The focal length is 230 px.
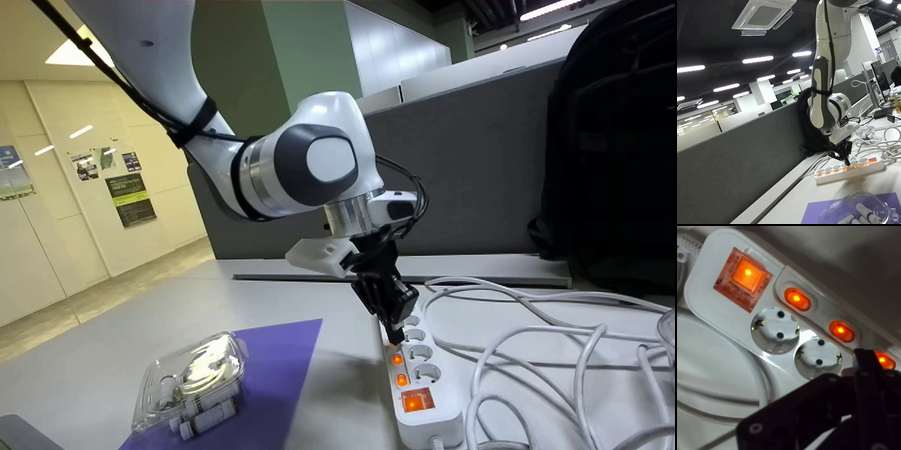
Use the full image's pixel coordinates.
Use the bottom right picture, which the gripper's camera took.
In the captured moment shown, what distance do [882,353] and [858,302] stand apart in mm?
52

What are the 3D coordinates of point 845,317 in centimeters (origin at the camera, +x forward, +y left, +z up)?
(17.0, -4.3, 1.5)

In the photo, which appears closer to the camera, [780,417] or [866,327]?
[780,417]

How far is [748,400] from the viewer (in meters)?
0.261

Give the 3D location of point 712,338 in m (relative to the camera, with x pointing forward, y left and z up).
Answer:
(0.241, 0.074, -0.001)

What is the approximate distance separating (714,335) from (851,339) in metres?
0.137

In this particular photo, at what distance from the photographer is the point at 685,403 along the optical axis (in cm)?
28.0

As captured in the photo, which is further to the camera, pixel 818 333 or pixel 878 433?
pixel 818 333

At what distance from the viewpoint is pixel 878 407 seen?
0.286ft

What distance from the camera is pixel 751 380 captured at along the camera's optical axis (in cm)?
25.1

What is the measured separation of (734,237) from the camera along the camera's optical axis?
0.535ft

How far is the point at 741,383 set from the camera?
0.255 m

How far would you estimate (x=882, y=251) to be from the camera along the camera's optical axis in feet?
0.581

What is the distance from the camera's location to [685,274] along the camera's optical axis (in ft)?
0.715

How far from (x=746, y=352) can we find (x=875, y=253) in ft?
0.493

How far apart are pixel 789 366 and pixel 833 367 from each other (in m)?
0.039

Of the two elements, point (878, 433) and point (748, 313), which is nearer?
point (878, 433)
